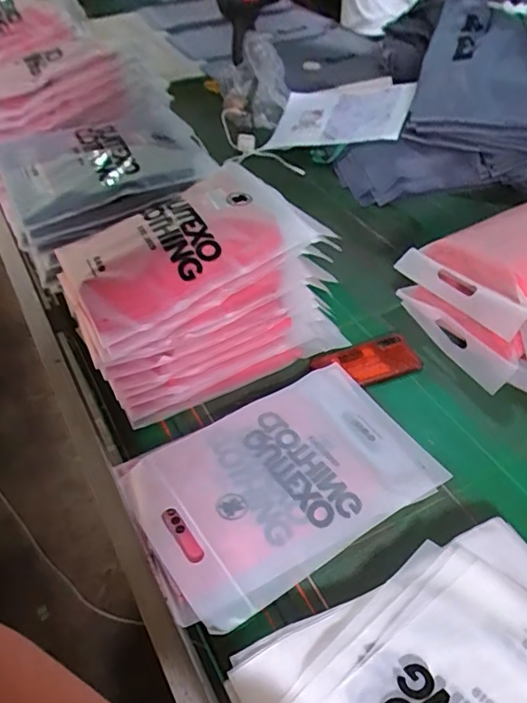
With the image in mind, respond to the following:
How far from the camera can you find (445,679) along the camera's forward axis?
44.8 cm

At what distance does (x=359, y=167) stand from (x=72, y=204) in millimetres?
633

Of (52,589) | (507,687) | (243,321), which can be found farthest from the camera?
(52,589)

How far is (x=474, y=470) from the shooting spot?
2.149 ft

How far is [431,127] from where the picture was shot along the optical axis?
43.55 inches

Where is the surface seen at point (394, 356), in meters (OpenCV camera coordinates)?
(0.203, 0.012, 0.813)

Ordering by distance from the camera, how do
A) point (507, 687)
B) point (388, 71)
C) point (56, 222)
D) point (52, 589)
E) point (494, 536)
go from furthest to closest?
point (52, 589) > point (388, 71) > point (56, 222) > point (494, 536) > point (507, 687)

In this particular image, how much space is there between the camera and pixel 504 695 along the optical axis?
433 millimetres

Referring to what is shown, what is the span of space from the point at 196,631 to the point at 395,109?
1.100 metres

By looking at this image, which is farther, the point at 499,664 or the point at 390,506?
the point at 390,506

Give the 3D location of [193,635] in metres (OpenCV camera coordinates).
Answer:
(-0.077, 0.307, 0.534)

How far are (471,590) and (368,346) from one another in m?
0.411

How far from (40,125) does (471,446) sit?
34.11 inches

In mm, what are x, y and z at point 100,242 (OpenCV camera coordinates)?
(-234, -150, 827)

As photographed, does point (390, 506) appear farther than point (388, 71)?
No

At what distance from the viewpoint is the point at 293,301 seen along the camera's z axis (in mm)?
766

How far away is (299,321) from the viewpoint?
0.787m

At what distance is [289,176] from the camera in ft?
4.020

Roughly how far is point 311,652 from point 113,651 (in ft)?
3.527

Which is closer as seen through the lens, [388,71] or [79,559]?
[388,71]

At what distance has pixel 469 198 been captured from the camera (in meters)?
1.185

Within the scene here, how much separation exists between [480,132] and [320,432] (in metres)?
0.724

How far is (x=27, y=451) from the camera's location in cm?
193.3
